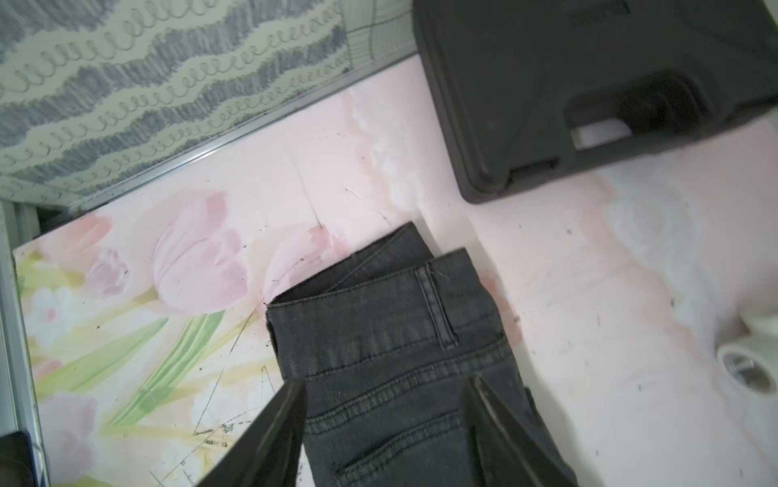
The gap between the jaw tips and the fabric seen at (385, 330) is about 127 millimetres.
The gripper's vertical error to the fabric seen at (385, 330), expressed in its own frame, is 74 millimetres down.
